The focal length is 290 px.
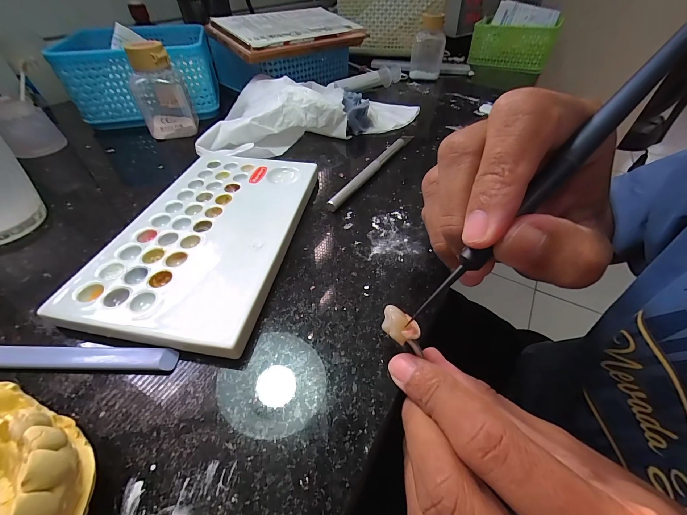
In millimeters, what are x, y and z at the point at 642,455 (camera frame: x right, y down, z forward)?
(209, 138, 202)

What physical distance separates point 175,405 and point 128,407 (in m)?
0.018

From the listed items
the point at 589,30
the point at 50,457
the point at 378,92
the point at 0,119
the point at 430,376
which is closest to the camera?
the point at 50,457

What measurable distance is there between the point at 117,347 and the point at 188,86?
10.68 inches

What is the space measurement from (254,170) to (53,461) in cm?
18.4

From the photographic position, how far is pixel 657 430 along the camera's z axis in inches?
7.69

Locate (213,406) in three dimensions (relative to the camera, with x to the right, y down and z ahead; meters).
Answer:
(-0.051, 0.058, 0.113)

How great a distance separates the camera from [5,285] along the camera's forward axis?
15.3 centimetres

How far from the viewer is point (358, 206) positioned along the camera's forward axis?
20.3 cm

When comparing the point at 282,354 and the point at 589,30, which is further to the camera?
the point at 589,30

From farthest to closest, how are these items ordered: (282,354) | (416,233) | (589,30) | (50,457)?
(589,30) > (416,233) > (282,354) > (50,457)

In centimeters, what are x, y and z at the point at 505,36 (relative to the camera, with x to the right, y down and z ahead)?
(27.2, -37.1, 48.6)

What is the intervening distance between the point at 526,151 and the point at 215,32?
13.79 inches

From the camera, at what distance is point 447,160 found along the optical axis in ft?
0.355

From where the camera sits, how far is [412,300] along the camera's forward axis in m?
0.149

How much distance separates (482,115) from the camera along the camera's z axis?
0.328 metres

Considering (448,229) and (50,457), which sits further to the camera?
(448,229)

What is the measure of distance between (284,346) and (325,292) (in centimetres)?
3.5

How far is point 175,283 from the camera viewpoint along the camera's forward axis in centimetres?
14.2

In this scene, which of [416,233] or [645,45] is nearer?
[416,233]

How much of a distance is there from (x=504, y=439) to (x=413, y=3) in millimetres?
533

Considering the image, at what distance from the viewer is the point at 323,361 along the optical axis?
126 millimetres

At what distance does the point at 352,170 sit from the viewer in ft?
1.001
